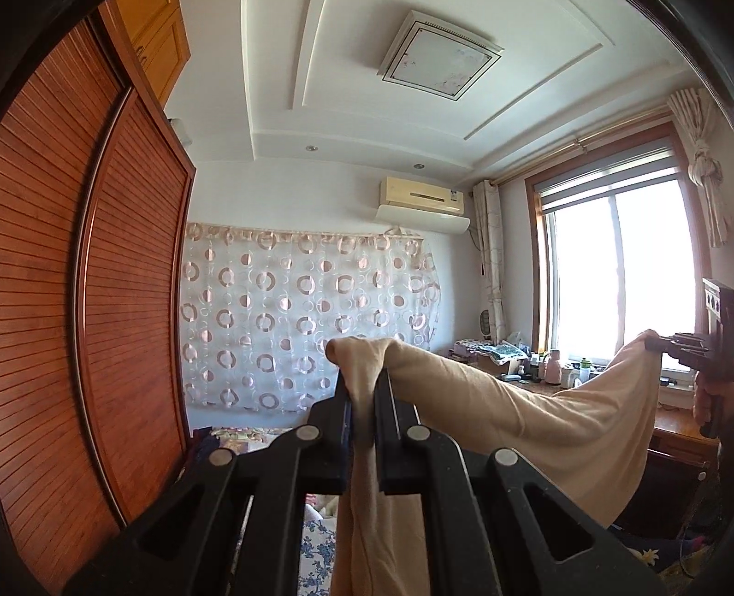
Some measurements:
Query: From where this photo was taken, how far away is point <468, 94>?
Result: 134.9 cm
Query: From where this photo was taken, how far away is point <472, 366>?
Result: 215.2 cm
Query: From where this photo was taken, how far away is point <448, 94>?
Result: 128.7 cm
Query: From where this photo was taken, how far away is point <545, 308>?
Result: 195.0 cm
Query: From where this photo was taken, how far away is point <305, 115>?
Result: 165.7 cm
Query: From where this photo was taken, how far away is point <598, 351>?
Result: 148.0 cm
